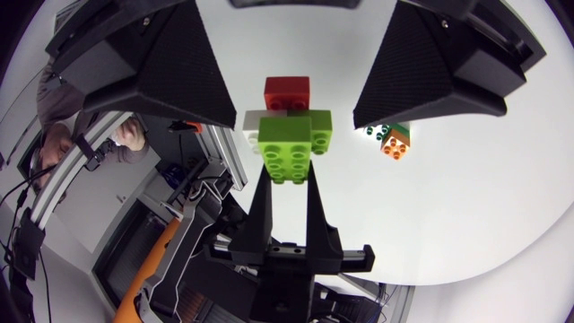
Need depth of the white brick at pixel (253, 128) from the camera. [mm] 134 mm
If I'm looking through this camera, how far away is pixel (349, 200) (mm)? 438 mm
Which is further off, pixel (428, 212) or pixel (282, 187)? pixel (282, 187)
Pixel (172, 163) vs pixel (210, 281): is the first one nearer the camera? no
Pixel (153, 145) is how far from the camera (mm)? 2590 mm
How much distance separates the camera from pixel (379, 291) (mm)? 1136 mm
